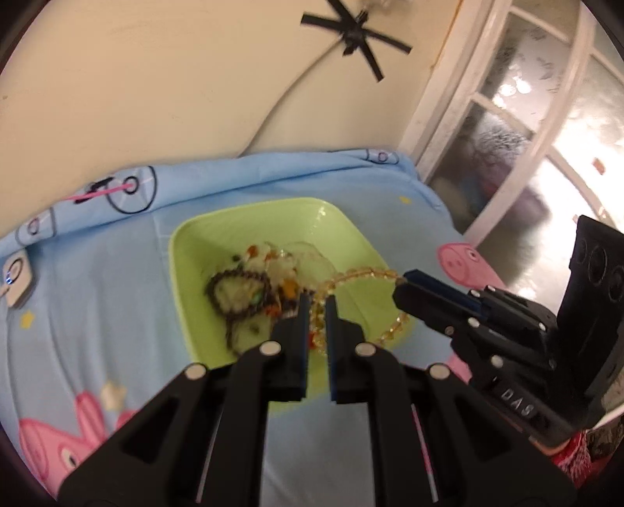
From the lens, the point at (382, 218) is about 344 mm away.
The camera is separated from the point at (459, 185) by 482 mm.
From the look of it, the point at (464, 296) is 114 mm from the camera.
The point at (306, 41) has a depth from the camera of 227 mm.
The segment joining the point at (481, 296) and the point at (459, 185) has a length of 468 mm.
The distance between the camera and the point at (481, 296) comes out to 121 mm.
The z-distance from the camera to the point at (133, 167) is 223 mm.
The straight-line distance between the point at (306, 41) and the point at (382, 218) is 275 mm.
